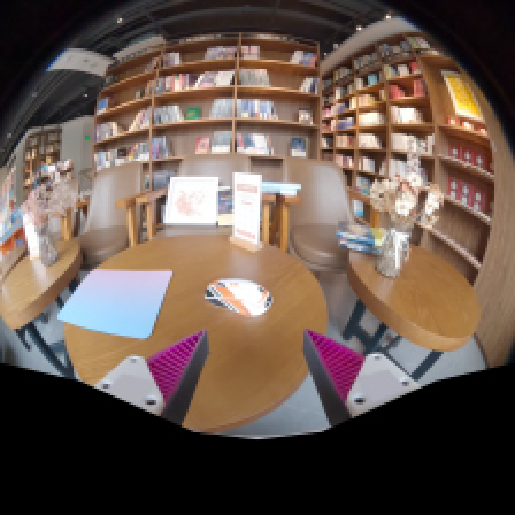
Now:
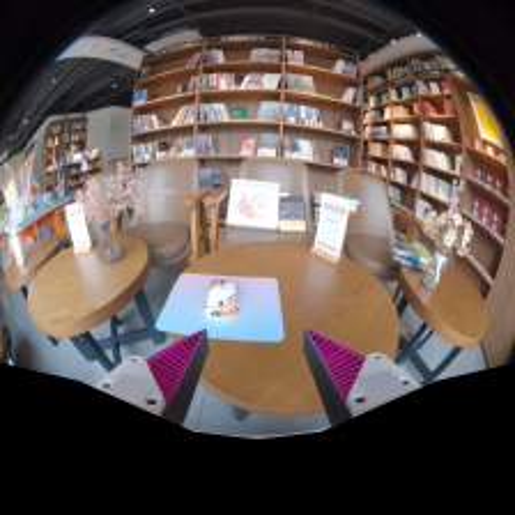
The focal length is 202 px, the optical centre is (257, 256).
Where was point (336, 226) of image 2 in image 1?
[251, 208]
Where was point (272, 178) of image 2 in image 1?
[212, 172]
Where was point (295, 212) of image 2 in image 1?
hidden
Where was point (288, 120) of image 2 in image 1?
[241, 116]
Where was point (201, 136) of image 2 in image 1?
[156, 140]
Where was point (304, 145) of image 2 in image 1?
[258, 140]
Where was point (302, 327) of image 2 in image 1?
[177, 325]
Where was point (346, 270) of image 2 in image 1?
[264, 258]
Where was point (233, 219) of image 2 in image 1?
[171, 218]
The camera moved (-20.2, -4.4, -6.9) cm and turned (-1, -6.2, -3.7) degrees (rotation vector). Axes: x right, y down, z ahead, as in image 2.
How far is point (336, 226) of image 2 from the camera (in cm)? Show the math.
Same point in image 1: (251, 208)
Lens distortion: too large to triangulate
Depth ≈ 61.0 cm
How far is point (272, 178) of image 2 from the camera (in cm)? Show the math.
Same point in image 1: (212, 172)
Lens distortion: too large to triangulate
Depth ≈ 117.4 cm
